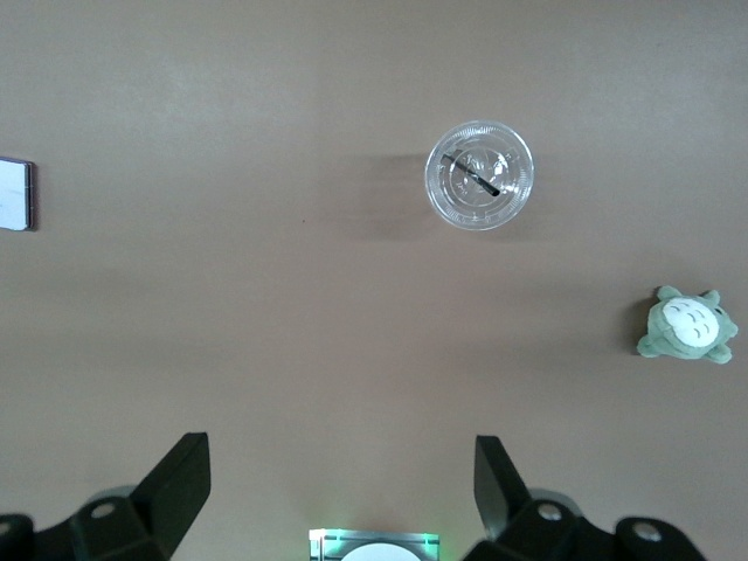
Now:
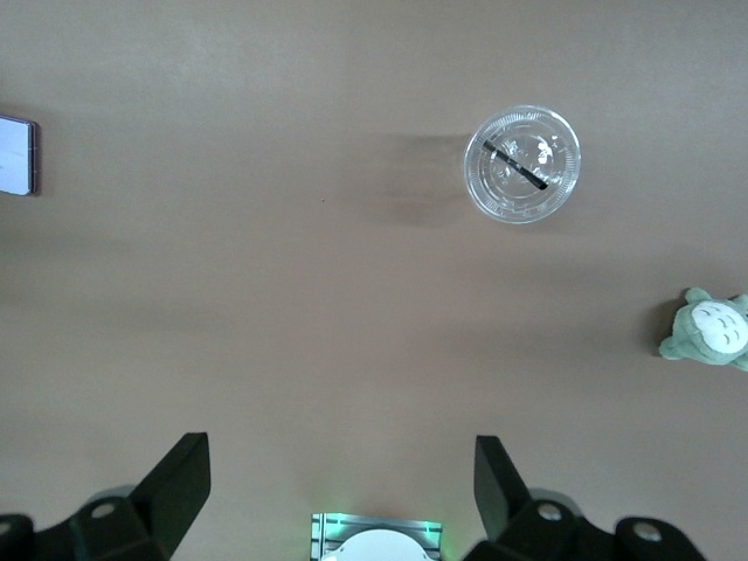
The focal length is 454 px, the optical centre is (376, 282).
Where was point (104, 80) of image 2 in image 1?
[94, 120]
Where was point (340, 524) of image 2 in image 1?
[339, 540]
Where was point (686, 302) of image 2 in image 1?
[658, 299]
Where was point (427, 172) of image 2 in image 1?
[399, 189]
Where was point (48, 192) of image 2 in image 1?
[44, 227]
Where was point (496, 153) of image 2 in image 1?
[454, 166]
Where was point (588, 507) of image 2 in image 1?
[587, 508]
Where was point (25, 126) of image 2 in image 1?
[21, 166]
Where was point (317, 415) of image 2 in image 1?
[309, 430]
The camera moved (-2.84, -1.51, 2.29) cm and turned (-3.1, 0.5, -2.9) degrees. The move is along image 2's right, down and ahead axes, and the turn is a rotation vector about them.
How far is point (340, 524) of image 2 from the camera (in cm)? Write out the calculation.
In image 1: (339, 540)
Lens distortion: small
Corrected for the turn = (339, 540) rotated by (3.1, -0.5, 2.9) degrees = (324, 506)
Shift in y = 506 - 524 = -18 px
Pixels from centre = 506 - 282 = 224 px
Depth = (focal length · move down - pixels from centre · move ahead) / shift = (454 · (-1.51) - 224 · 2.29) / (-18) = (-685.54 - 512.96) / (-18) = -1198.5 / (-18) = 66.6 cm
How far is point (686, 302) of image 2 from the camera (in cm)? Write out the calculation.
In image 1: (658, 299)
Lens distortion: small
Corrected for the turn = (658, 299) rotated by (3.1, -0.5, 2.9) degrees = (652, 288)
Shift in x = 652 - 686 = -34 px
Pixels from centre = 652 - 376 = 276 px
Depth = (focal length · move right - pixels from centre · move ahead) / shift = (454 · (-2.84) - 276 · 2.29) / (-34) = (-1289.36 - 632.04) / (-34) = -1921.4 / (-34) = 56.5 cm
